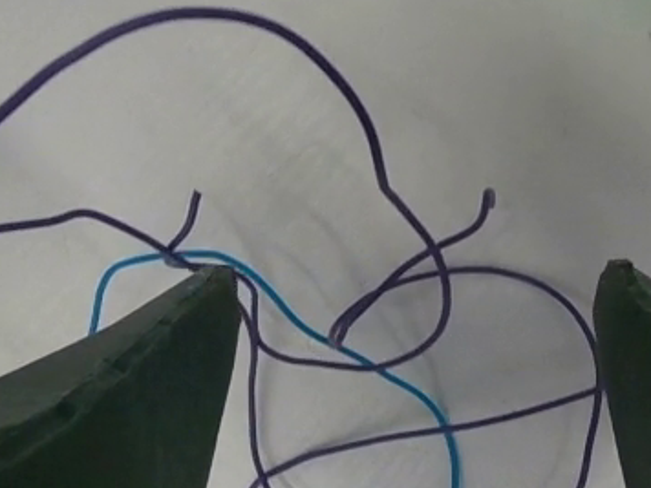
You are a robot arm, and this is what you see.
[request] Which is nearer to us in this shot, the point at 355,331 or the point at 19,382?
[reply] the point at 19,382
[request] If I'm looking through this camera, how far away is the point at 236,445?
[reply] ~23.4 cm
[request] The point at 355,331 to the point at 335,468, how far?
[reply] ~3.8 cm
[request] distance from the point at 37,382 to the point at 236,445?
[reply] ~14.5 cm
[request] Which one's further back, the point at 37,382 or the point at 335,468?
[reply] the point at 335,468
[request] Range to the point at 275,103?
[reply] ~23.4 cm
[request] What is the distance between the camera and the point at 496,406?
[reply] ~21.5 cm
[request] Report the point-to-point distance between the point at 275,103 and the point at 19,382.
[reply] ~15.1 cm
